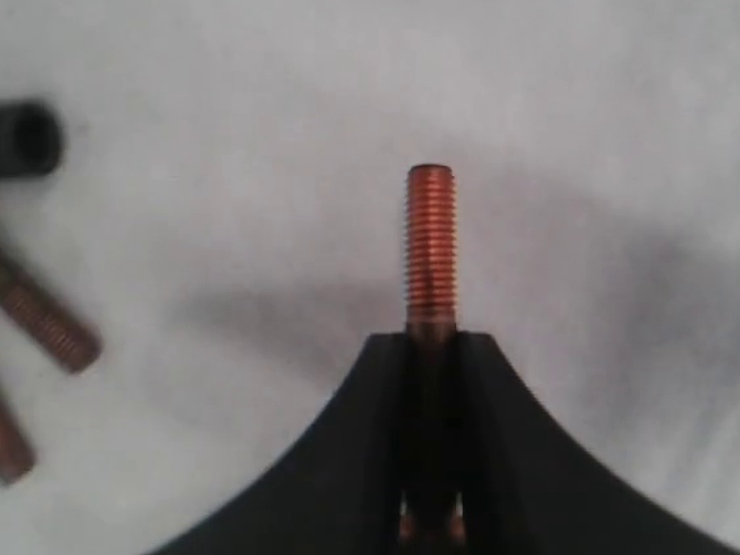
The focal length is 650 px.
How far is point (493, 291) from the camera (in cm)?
14.2
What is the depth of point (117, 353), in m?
0.160
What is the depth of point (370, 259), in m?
0.146
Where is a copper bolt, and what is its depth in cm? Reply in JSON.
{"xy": [431, 243], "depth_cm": 11.0}
